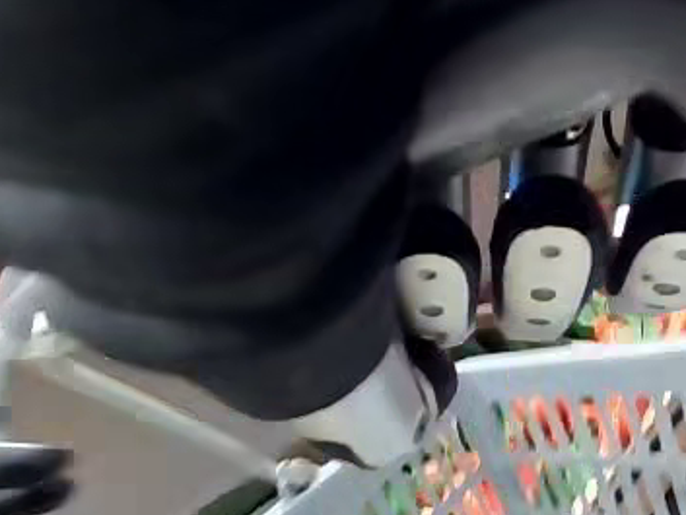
The real-world distance between the spot at pixel 613,447 and the spot at pixel 288,480 is approximately 6.3 inches.
Relative to the camera, the spot at pixel 288,480 sits at a depth of 10.6 inches.
Of the spot at pixel 613,447 and the spot at pixel 319,238, the camera is closer to the spot at pixel 319,238.
Between the spot at pixel 527,383 and the spot at pixel 657,51, the more distant from the lens is the spot at pixel 527,383.
From the look of it, the spot at pixel 613,467 is 10.5 inches from the camera.
The distance between the camera and the spot at pixel 648,510 comes out to 10.1 inches.
The Euclidean distance from the spot at pixel 527,383 to the spot at pixel 657,51 measures 10.3 inches.
The spot at pixel 613,467 and the spot at pixel 319,238 are 10.4 inches apart.
